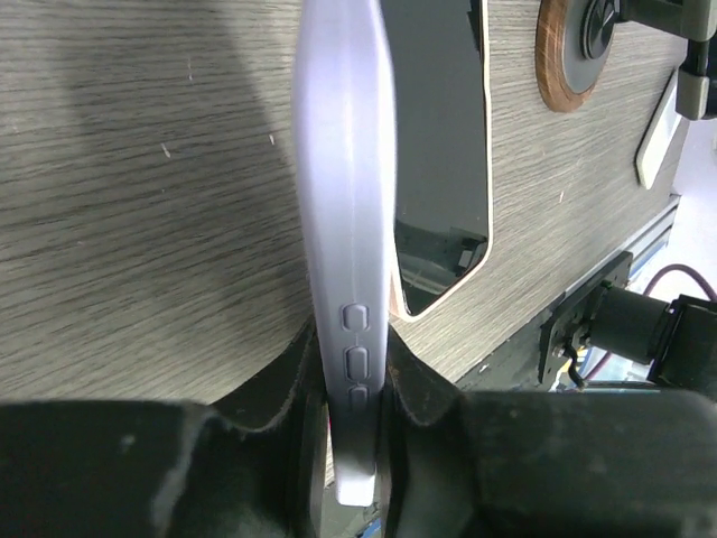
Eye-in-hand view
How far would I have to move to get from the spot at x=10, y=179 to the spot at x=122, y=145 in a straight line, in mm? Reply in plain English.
Straight-line distance, the spot at x=10, y=179 to the spot at x=122, y=145: 25 mm.
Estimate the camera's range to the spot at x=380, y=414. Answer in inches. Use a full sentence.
In camera coordinates, the spot at x=380, y=414 has a depth of 3.8 in.
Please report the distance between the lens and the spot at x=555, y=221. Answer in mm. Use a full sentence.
From where the picture was taken, the spot at x=555, y=221 is about 326 mm away.
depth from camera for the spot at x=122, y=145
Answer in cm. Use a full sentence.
The spot at x=122, y=145 lies at roughly 11.2 cm from the camera.
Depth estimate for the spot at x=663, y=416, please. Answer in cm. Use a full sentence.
From the lens, the spot at x=663, y=416 is about 3.3 cm away.
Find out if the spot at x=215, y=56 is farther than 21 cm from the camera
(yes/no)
no
